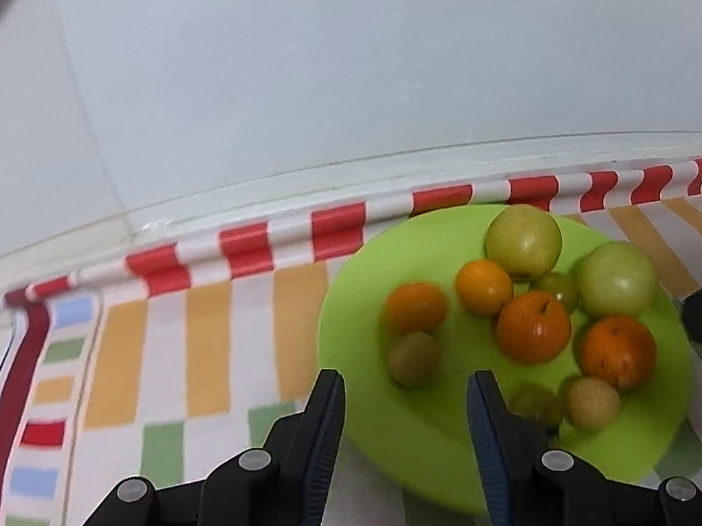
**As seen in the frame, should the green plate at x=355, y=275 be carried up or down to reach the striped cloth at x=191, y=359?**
Down

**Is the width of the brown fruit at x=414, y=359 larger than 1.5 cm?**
Yes

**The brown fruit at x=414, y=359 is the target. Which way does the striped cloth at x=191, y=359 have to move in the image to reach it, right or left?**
Right

